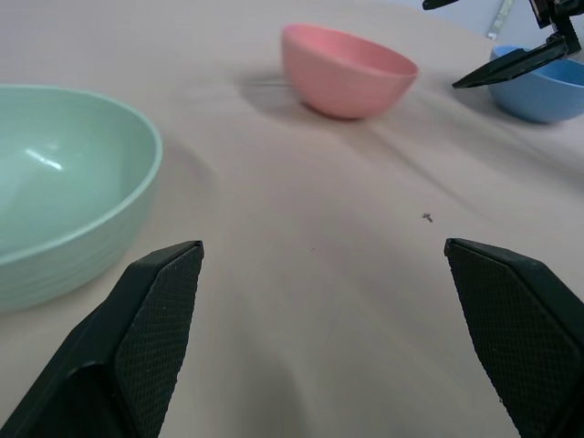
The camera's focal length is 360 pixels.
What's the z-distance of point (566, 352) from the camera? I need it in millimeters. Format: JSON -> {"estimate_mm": 59}
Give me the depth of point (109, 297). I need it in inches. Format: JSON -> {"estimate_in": 2.6}
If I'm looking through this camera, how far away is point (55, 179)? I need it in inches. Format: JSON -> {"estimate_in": 8.1}
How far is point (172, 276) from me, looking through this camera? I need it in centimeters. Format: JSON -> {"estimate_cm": 7.9}
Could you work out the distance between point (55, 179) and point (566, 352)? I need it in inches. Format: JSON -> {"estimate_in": 9.4}
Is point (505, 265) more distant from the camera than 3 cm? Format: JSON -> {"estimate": true}
